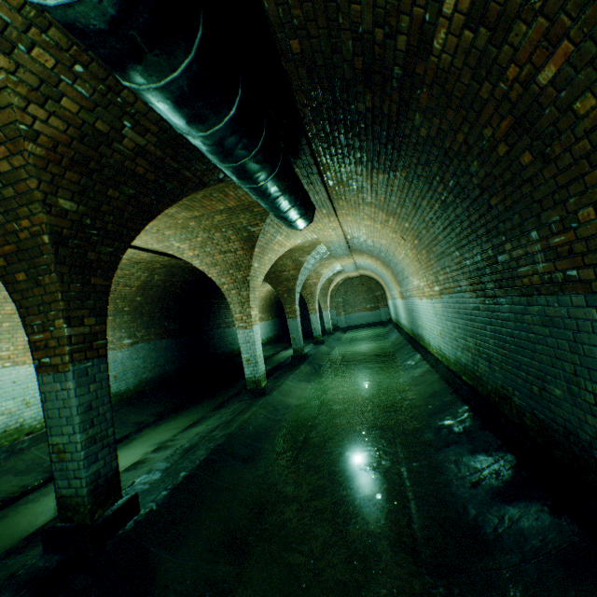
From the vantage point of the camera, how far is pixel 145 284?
33.8 feet

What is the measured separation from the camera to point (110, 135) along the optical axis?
2.90m

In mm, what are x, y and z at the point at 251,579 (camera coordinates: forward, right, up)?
(2910, -459, -2742)

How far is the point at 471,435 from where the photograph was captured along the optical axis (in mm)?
4246

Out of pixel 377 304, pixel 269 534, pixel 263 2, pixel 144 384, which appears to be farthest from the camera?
pixel 377 304

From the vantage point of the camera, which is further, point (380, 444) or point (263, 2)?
point (380, 444)

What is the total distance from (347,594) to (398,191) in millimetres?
5126

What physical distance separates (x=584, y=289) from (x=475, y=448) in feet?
9.24

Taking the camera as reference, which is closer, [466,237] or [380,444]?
[466,237]

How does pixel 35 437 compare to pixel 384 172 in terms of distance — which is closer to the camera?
pixel 384 172

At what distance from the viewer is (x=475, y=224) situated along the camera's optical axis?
3492 mm

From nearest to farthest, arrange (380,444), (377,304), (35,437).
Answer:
(380,444), (35,437), (377,304)

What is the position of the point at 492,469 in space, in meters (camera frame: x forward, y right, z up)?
(3.43, 2.23, -1.96)

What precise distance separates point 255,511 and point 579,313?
3947 mm

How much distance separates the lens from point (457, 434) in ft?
14.7

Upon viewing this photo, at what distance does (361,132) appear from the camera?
12.4 feet

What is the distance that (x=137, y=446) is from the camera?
7113mm

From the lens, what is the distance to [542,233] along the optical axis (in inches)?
92.7

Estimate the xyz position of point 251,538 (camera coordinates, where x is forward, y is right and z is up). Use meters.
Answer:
(3.29, -0.52, -2.64)

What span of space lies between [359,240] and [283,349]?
508 inches

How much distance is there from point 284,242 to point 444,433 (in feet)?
19.5

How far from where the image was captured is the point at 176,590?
2740 millimetres

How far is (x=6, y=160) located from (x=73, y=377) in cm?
208
